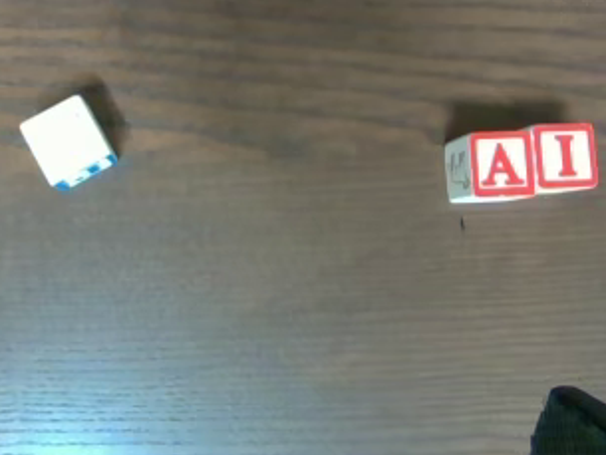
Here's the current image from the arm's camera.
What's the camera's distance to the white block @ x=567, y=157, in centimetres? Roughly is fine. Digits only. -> 29
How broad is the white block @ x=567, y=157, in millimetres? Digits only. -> 29
